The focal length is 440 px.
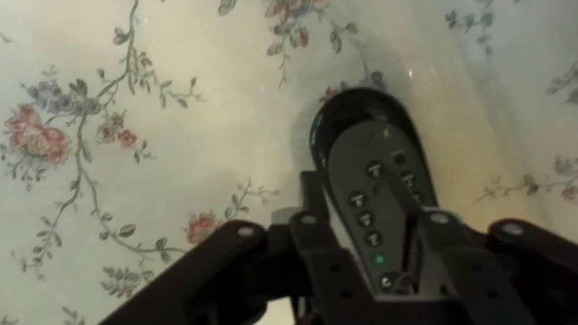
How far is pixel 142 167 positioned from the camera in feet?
0.79

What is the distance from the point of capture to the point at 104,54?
0.760ft

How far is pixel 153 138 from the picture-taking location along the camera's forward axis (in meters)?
0.24

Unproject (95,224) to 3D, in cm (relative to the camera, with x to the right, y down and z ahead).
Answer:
(-11.0, 3.5, 24.6)

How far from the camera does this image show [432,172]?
0.23 m

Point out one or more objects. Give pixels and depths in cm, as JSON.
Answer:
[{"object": "remote", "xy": [366, 133], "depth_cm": 20.2}]

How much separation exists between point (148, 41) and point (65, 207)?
10.6cm

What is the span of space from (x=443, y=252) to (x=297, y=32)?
15.1 centimetres

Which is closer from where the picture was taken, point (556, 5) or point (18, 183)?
point (556, 5)

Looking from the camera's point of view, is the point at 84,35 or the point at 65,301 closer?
the point at 84,35

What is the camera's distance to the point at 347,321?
81 millimetres

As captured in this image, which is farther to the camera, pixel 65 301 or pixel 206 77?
pixel 65 301

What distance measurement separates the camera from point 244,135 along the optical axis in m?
0.23

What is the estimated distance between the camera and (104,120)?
0.778 feet

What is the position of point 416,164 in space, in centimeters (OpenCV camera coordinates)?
(5.9, 0.1, 20.6)

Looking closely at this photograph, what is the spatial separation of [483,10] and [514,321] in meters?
0.18

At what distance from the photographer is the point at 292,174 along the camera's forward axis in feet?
0.78

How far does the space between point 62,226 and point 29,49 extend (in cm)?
10.1
